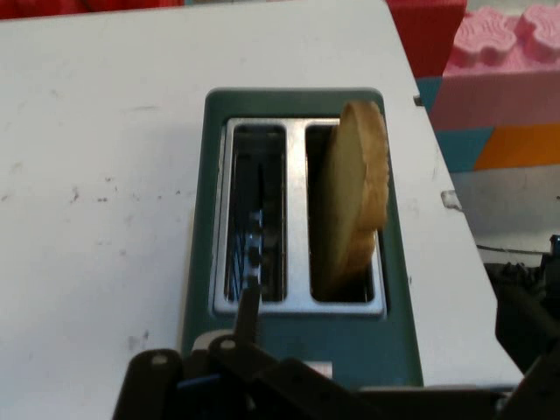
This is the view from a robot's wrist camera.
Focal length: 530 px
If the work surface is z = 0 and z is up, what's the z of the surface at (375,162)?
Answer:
about 20.8 cm
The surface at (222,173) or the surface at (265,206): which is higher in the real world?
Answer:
the surface at (222,173)
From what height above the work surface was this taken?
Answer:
about 42.7 cm
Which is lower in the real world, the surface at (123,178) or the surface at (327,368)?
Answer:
the surface at (123,178)
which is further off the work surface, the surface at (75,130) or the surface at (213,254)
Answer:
the surface at (213,254)
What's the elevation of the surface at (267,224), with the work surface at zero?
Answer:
about 7.2 cm
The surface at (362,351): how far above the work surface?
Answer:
about 15.9 cm
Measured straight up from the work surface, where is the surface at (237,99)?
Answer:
about 16.0 cm
